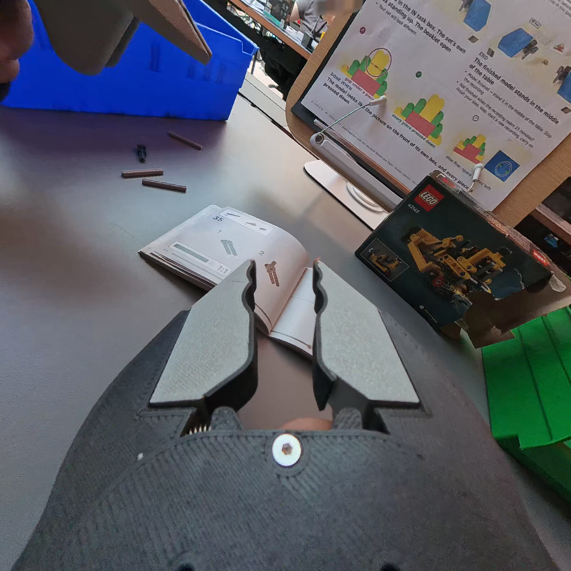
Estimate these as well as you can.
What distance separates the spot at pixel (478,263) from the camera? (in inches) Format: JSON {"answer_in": 9.7}
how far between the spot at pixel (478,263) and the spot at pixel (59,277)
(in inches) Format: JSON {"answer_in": 13.9}
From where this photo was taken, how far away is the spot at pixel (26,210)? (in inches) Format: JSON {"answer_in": 6.6}
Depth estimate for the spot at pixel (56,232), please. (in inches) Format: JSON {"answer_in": 6.6}
